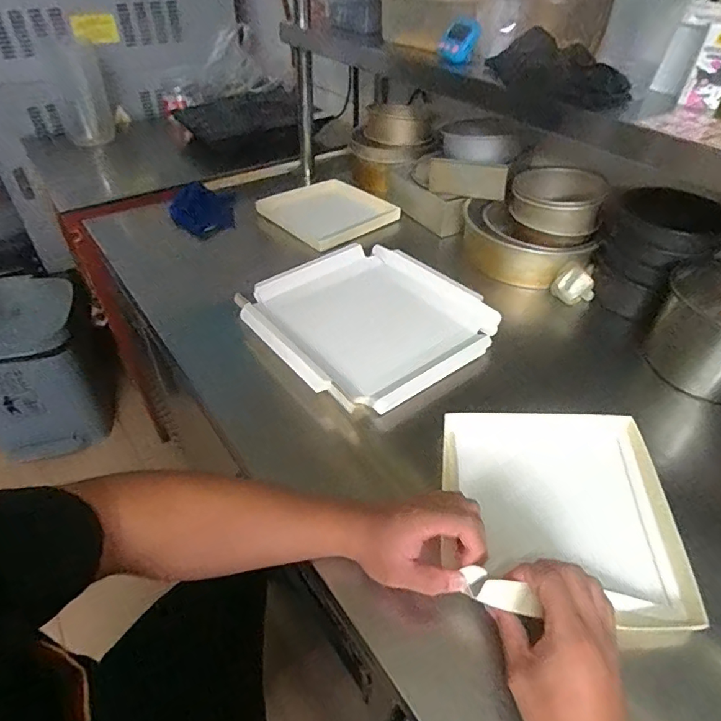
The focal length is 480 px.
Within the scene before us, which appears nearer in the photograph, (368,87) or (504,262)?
(504,262)

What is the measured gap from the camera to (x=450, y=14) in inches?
31.47

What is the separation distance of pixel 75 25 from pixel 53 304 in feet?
2.34

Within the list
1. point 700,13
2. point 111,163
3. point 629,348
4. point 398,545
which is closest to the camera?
point 398,545

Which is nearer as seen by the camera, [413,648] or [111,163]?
[413,648]

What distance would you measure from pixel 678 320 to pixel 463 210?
43.7 centimetres

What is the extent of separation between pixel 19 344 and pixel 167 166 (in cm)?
60.3

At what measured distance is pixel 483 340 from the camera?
2.355ft

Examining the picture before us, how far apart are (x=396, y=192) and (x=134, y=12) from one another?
37.14 inches

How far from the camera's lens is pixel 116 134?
1.36 meters

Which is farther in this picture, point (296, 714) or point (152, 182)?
point (152, 182)

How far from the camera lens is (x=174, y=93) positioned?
141.3 cm

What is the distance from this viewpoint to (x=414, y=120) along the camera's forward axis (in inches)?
43.68

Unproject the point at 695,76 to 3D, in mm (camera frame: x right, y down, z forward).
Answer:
(419, -355, 606)

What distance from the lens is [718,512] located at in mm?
732

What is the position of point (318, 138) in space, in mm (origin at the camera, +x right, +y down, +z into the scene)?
(-110, -582, 1265)

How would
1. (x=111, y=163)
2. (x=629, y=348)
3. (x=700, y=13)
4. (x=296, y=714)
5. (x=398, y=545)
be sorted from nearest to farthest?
(x=398, y=545), (x=700, y=13), (x=629, y=348), (x=296, y=714), (x=111, y=163)

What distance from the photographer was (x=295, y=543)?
0.47 meters

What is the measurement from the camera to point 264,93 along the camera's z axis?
4.593ft

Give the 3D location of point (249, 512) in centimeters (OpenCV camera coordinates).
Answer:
(-10.4, 14.3, 45.6)

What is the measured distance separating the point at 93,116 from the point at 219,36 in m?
0.43

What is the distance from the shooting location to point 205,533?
444 mm

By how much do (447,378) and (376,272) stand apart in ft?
0.80
